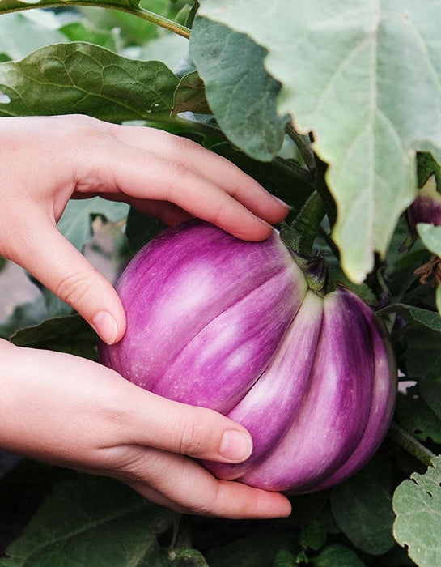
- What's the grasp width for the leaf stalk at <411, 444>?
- approx. 7 mm
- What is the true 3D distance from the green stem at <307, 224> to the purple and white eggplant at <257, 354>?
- approx. 79 mm
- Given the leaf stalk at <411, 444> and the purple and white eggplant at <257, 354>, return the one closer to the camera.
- the purple and white eggplant
